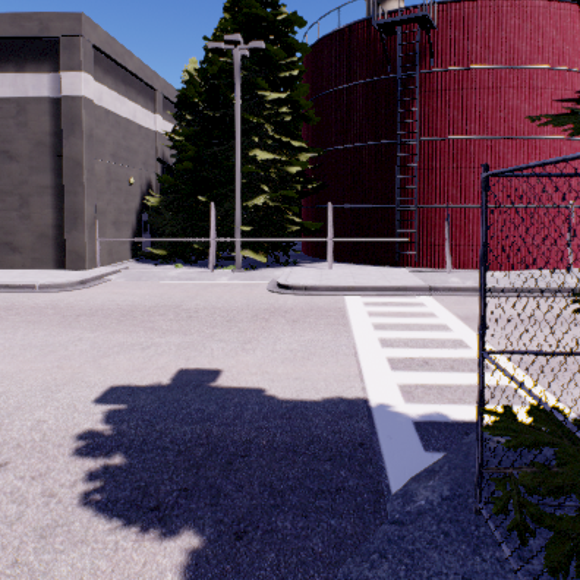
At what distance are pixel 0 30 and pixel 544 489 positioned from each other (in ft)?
80.7

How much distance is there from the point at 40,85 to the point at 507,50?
809 inches

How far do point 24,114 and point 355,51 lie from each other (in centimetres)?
1560

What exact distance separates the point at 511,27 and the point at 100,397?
21.8 meters

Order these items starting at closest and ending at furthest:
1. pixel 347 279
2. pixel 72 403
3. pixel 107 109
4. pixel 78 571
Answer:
pixel 78 571 < pixel 72 403 < pixel 347 279 < pixel 107 109

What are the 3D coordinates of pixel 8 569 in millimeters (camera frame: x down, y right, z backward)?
(2205, -2257, -4156)

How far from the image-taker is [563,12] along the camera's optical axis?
19.4 metres

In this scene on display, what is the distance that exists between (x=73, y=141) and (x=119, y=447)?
690 inches

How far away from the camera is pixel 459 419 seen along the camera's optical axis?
21.8 feet

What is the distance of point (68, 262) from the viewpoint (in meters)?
20.7

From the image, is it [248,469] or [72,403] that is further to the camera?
[72,403]

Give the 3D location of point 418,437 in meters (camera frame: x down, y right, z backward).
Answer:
(1.83, 1.64, -6.18)

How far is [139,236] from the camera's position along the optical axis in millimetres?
26743

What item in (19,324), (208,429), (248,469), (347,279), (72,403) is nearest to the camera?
(248,469)

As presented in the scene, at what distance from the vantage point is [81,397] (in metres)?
7.59

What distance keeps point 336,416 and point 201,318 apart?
6737 millimetres

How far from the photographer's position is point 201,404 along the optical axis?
7254mm

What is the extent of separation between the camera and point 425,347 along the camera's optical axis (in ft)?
32.6

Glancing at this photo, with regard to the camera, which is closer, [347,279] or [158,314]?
[158,314]

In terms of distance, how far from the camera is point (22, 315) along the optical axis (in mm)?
13256

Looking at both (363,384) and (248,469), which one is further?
(363,384)

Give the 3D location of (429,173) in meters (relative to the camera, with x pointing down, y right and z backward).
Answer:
(-5.48, 6.54, -21.13)

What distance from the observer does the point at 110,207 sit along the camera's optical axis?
22943mm
